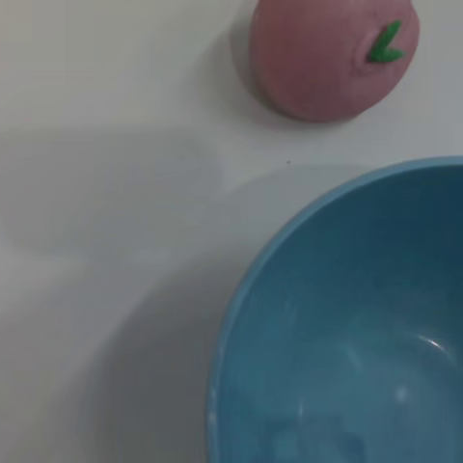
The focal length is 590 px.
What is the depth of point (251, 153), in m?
0.249
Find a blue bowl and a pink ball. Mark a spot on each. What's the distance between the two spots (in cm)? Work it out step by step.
Blue bowl: at (336, 368), depth ≈ 22.4 cm
Pink ball: at (311, 45), depth ≈ 21.6 cm
Gap across the image ≈ 12.1 cm
Depth gap = 22.4 - 21.6 = 0.8 cm
Distance = sqrt(gap across the image^2 + depth gap^2) = sqrt(12.1^2 + 0.8^2) = 12.1 cm
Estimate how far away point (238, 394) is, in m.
0.199
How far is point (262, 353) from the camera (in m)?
0.209
